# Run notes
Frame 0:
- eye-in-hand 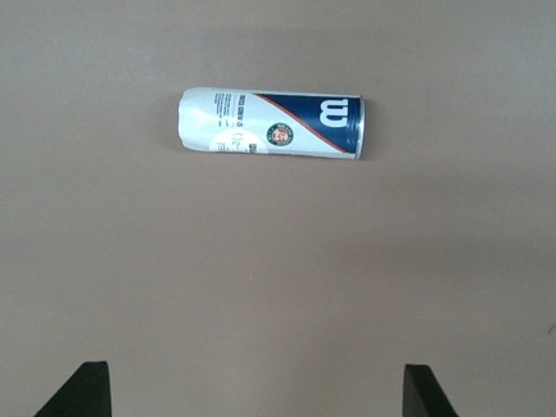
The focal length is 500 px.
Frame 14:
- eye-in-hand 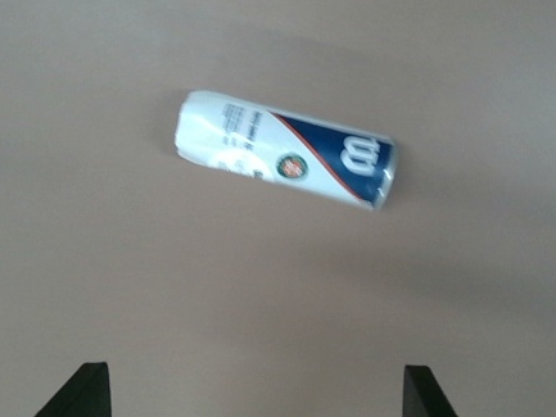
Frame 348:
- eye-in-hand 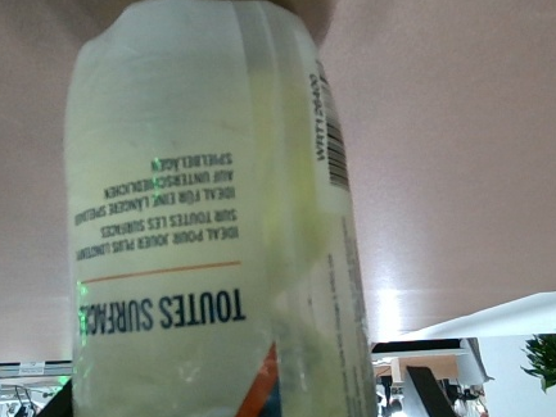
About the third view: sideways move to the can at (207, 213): Left 0.7 centimetres.
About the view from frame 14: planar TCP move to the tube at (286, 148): Right 0.9 centimetres and up 8.9 centimetres.
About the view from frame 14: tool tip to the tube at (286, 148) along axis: 31.9 centimetres.
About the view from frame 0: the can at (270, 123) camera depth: 56.2 centimetres.
